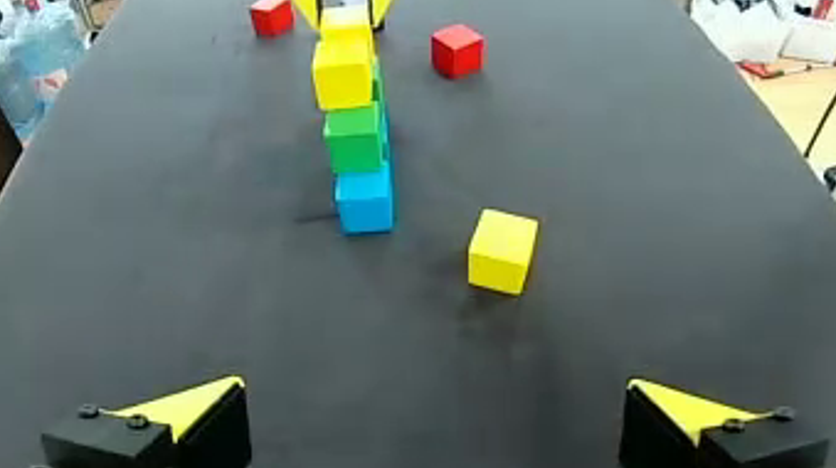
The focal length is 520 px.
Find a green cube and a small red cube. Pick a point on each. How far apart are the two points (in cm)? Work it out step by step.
Green cube: at (351, 131), depth ≈ 28.7 cm
Small red cube: at (454, 45), depth ≈ 40.1 cm
Gap in the image plane ≈ 10.6 cm
Depth gap = 40.1 - 28.7 = 11.4 cm
Distance = sqrt(gap in the image plane^2 + depth gap^2) = sqrt(10.6^2 + 11.4^2) = 15.6 cm
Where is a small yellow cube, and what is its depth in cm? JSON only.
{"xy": [341, 20], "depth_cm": 31.0}
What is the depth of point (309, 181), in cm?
34.7
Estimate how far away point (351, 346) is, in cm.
26.6
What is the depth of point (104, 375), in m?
0.248
